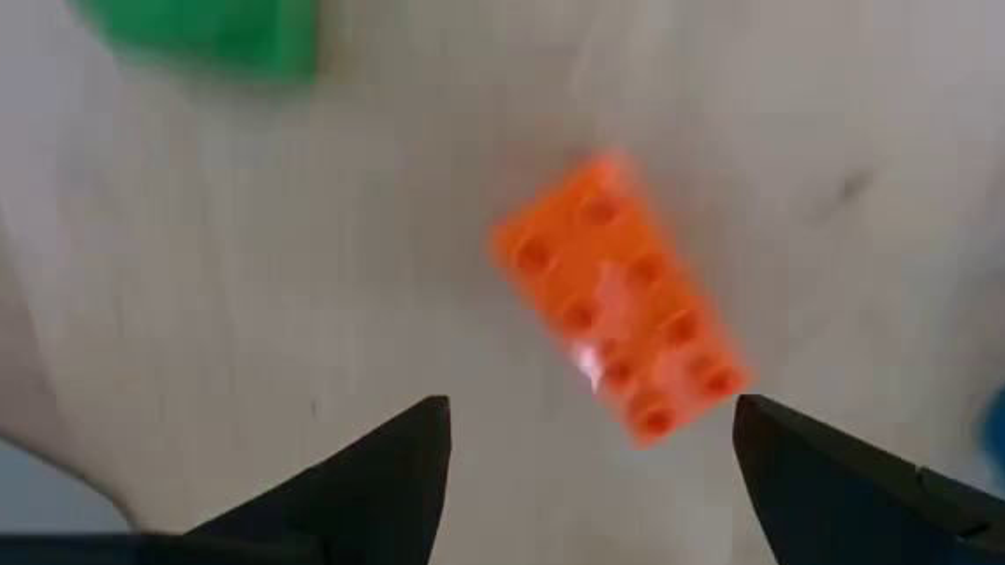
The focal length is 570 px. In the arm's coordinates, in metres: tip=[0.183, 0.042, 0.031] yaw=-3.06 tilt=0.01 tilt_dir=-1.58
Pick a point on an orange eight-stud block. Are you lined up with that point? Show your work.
Orange eight-stud block: at (622, 301)
Going straight down, the gripper lands at: (587, 381)
Offset right in the picture ~ 0.007 m
Offset up in the picture ~ 0.017 m
Picture right, in the arm's axes = (cos(yaw), sin(yaw)) = (cos(-3.06), sin(-3.06)) = (-0.997, -0.082)
Picture up, in the arm's axes = (-sin(yaw), cos(yaw)) = (0.082, -0.997)
Move = offset right * picture right + offset up * picture up = 0.007 * (-0.997, -0.082) + 0.017 * (0.082, -0.997) = (-0.006, -0.018) m
New position = tip + move = (0.183, 0.042) + (-0.006, -0.018) = (0.177, 0.024) m
Length of the move = sqrt((-0.006)**2 + (-0.018)**2) = 0.019 m
Lined up (within 0.02 m)? 0.019 < 0.02, so yes
